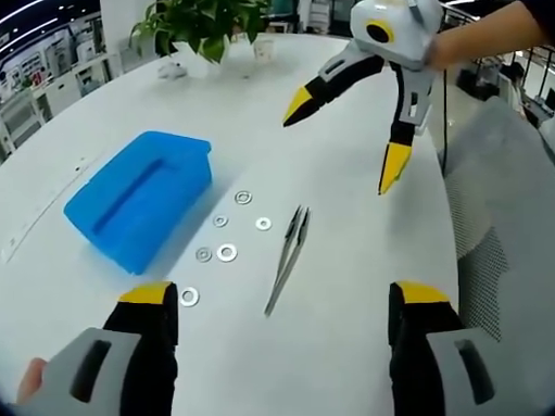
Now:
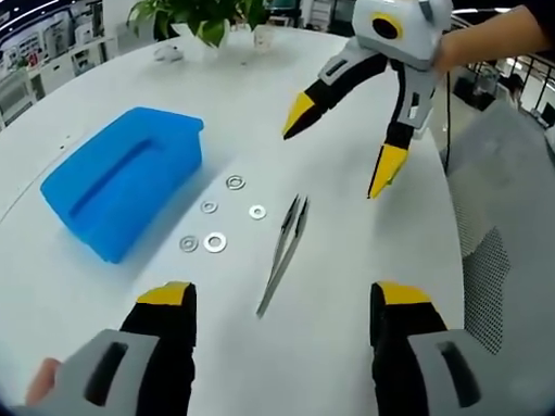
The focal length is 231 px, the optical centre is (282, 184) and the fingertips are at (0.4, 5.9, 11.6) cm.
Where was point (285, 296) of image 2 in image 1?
[291, 297]
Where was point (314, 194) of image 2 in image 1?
[315, 205]
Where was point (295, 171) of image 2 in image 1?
[298, 182]
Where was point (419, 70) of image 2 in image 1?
[413, 70]
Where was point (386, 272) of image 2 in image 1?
[399, 272]
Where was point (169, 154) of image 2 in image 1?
[182, 175]
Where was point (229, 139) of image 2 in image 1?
[235, 155]
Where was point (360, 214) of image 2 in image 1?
[361, 219]
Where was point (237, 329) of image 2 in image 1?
[247, 329]
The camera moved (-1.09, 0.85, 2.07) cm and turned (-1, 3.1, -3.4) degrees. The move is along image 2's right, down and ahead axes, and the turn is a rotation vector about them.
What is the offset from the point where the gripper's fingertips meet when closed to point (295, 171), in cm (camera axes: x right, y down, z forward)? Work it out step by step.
In image 1: (298, 182)
Lens distortion: small
Without the rotation = (298, 182) rotated by (1, -3.1, 3.4) degrees = (286, 179)
Parallax in x = 286 − 295 = -9 px, too small to triangulate
Depth by eye ≈ 26.1 cm
Right of the camera = (x − centre x) × depth / focal length = (295 − 282) × 26.1 / 231 = 1.5 cm
Down from the camera = (y − centre y) × depth / focal length = (171 − 184) × 26.1 / 231 = -1.5 cm
Offset = (right, down, depth) − fingertips = (1.5, -1.5, 26.1) − (0.4, 5.9, 11.6) = (1.1, -7.4, 14.5) cm
Between the fingers? no
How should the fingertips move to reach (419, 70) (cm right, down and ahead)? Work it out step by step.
In image 1: (413, 70)
Lens distortion: too large to triangulate
Depth by eye ≈ 15.8 cm
Right of the camera ≈ 12.0 cm
Down from the camera ≈ -10.0 cm
Offset = (right, down, depth) − fingertips = (12.0, -10.0, 15.8) − (0.4, 5.9, 11.6) = (11.6, -15.9, 4.2) cm
Between the fingers? no
